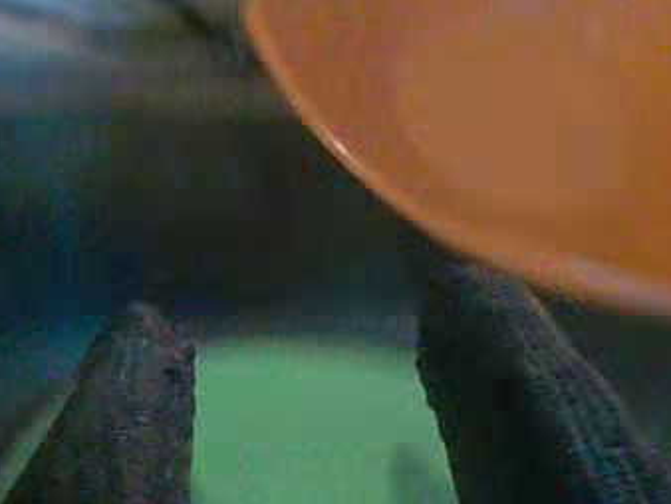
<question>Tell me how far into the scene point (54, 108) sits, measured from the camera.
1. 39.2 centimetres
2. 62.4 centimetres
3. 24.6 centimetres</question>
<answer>1</answer>
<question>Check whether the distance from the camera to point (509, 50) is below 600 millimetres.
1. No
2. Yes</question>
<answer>2</answer>
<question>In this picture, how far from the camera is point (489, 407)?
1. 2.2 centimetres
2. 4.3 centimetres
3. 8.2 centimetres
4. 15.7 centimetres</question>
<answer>3</answer>
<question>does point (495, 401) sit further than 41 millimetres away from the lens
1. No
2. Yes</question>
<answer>2</answer>
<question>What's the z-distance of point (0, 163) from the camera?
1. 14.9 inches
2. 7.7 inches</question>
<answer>1</answer>
